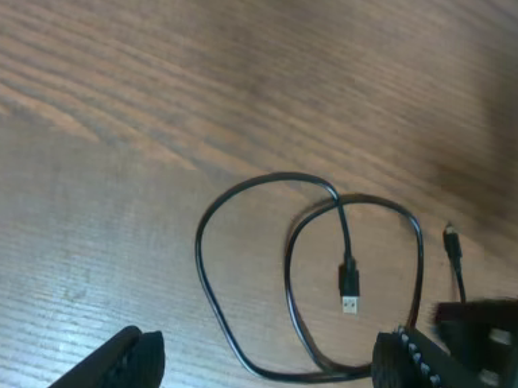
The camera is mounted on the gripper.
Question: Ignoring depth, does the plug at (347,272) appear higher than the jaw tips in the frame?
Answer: Yes.

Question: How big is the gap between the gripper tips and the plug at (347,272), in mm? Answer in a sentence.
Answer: From the fingertips, the distance to the plug at (347,272) comes to 260 millimetres.

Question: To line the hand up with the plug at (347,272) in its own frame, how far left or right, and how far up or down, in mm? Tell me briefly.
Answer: Move 60 millimetres right and 134 millimetres down.

